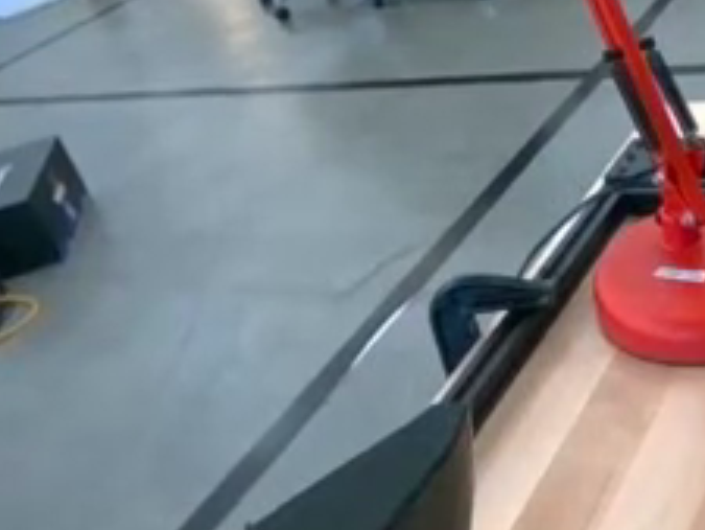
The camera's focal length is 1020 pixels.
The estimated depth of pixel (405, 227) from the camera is 267 centimetres.
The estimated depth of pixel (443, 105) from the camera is 325 centimetres.
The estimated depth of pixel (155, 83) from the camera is 438 centimetres.
